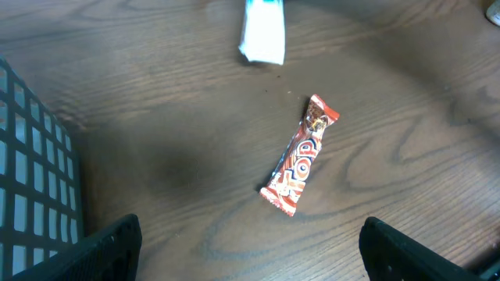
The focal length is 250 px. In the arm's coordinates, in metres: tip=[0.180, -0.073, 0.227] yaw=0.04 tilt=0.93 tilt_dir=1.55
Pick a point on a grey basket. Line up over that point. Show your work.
Grey basket: at (41, 200)
Where the gripper would land: (234, 257)
Error right in the image ≈ -0.165 m
Error up in the image ≈ 0.037 m
Image right, in the arm's axes = (cos(yaw), sin(yaw)) = (cos(0.04), sin(0.04)) = (0.999, 0.040)
Image up, in the arm's axes = (-sin(yaw), cos(yaw)) = (-0.040, 0.999)
Move = error right * image right + error up * image up = -0.165 * (0.999, 0.040) + 0.037 * (-0.040, 0.999) = (-0.166, 0.030) m
Target = tip + move = (0.180, -0.073) + (-0.166, 0.030) = (0.014, -0.043) m
Length of the move = sqrt((-0.166)^2 + 0.030^2) = 0.169 m
Lined up to begin with (within 0.02 m)? 0.169 >= 0.02, so no
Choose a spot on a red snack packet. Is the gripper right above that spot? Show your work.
Red snack packet: at (282, 191)
Where the gripper would land: (234, 257)
Error right in the image ≈ 0.061 m
Error up in the image ≈ 0.081 m
Image right, in the arm's axes = (cos(yaw), sin(yaw)) = (cos(0.04), sin(0.04)) = (0.999, 0.040)
Image up, in the arm's axes = (-sin(yaw), cos(yaw)) = (-0.040, 0.999)
Move = error right * image right + error up * image up = 0.061 * (0.999, 0.040) + 0.081 * (-0.040, 0.999) = (0.058, 0.083) m
Target = tip + move = (0.180, -0.073) + (0.058, 0.083) = (0.238, 0.010) m
Length of the move = sqrt(0.058^2 + 0.083^2) = 0.101 m
Lined up (within 0.02 m)? 0.101 >= 0.02, so no
